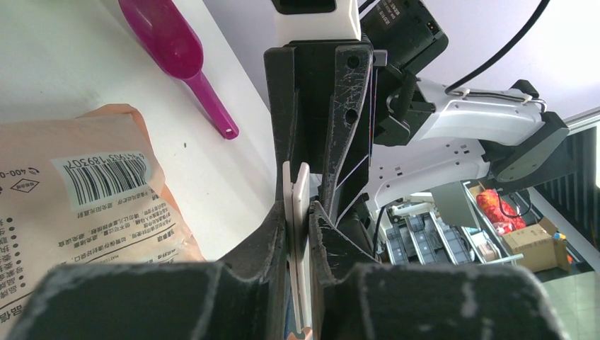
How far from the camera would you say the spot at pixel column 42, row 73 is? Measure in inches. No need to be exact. 9 in.
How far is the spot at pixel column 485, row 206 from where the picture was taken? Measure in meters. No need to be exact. 4.09 m.
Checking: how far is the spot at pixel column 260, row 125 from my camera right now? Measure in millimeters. 629 mm.
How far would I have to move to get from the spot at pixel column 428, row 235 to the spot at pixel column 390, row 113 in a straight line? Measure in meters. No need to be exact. 4.59 m.
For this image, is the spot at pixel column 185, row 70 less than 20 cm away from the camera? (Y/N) N.
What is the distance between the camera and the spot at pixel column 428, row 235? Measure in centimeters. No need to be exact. 442 cm.
